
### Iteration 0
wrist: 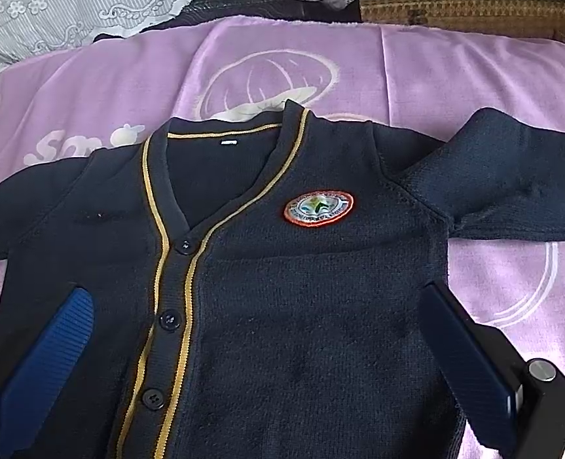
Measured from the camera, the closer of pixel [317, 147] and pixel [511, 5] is pixel [317, 147].
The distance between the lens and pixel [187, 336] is two hundred fifty-one millimetres.

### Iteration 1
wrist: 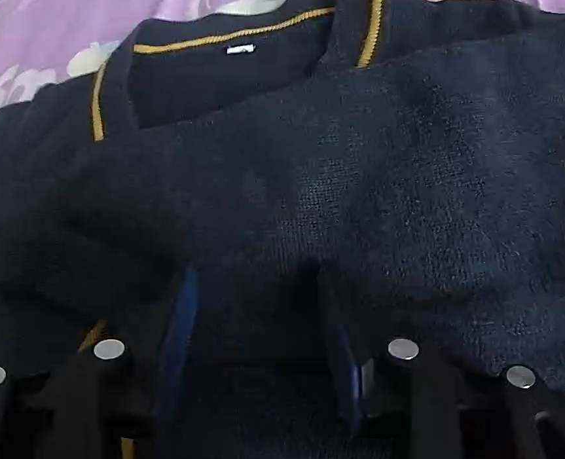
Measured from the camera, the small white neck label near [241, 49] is one hundred ninety-two millimetres away.
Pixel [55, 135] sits one hundred ninety-five millimetres from the camera.
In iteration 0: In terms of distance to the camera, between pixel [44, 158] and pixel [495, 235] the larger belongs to pixel [44, 158].
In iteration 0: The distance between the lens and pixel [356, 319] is two hundred forty-three millimetres.

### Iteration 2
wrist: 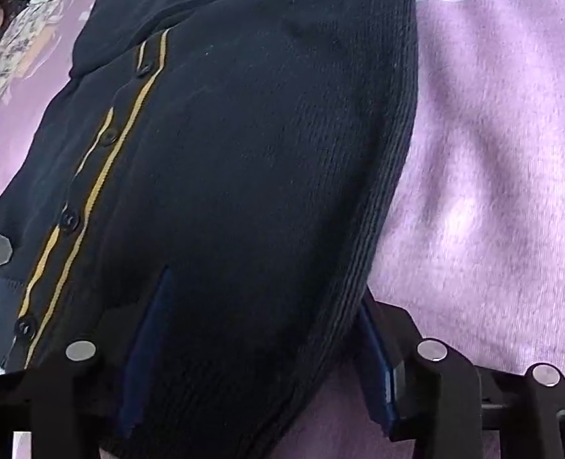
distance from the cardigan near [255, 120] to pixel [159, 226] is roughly fifty-seven millimetres
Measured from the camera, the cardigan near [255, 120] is one hundred fifty-six millimetres away.

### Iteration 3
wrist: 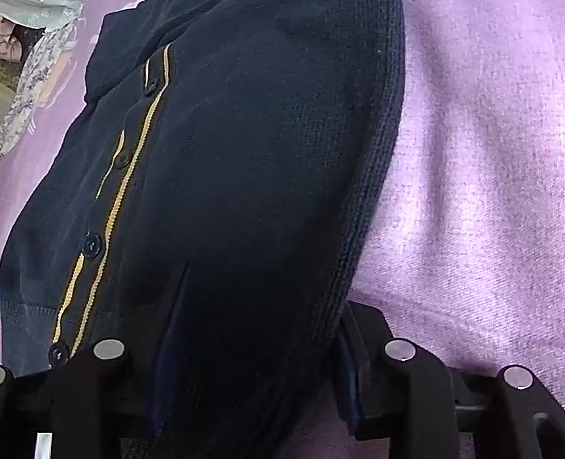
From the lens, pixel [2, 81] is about one thousand four hundred eighty-nine millimetres away.
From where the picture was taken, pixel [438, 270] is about one hundred millimetres away.
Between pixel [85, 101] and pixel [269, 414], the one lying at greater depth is pixel [85, 101].

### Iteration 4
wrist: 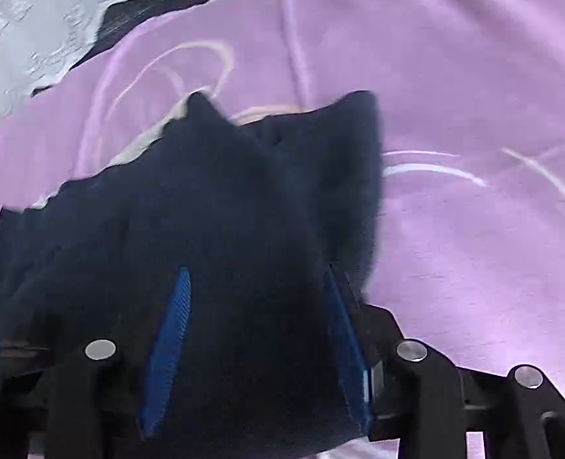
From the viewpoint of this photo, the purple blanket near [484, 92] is one hundred sixty-seven millimetres away.
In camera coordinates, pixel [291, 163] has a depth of two hundred millimetres.
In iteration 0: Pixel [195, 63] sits four hundred seventy-one millimetres from the camera.

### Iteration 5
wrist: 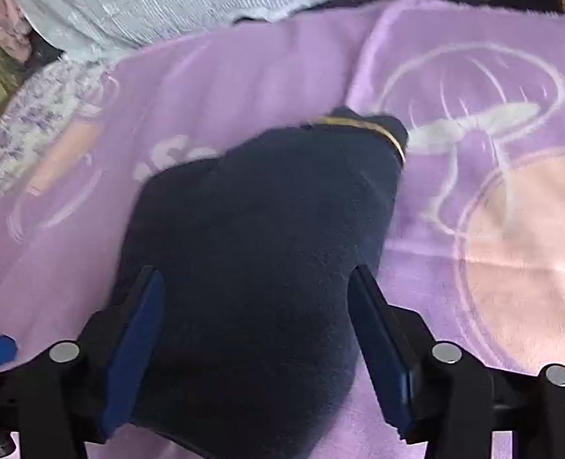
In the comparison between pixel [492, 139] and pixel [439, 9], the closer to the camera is pixel [492, 139].
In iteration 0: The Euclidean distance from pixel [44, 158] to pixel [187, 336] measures three hundred fourteen millimetres.
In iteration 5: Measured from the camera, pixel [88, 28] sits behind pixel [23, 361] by five hundred fifteen millimetres.
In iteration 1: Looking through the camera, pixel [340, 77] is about one hundred fifty-one millimetres away.
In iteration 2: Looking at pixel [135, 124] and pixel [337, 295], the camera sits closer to pixel [337, 295].
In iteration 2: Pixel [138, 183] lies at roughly one hundred seventy-four millimetres from the camera.
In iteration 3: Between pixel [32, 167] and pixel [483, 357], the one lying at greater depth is pixel [32, 167].
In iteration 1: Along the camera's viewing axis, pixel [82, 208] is one hundred fifty-five millimetres out.
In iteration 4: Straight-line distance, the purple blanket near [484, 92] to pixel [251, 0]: two hundred twenty-four millimetres.
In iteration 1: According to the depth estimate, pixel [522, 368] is seventy-three millimetres from the camera.
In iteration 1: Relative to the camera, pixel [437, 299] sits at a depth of ninety-eight millimetres.
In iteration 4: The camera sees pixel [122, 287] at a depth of two hundred fifteen millimetres.
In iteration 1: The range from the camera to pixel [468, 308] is ninety-three millimetres.
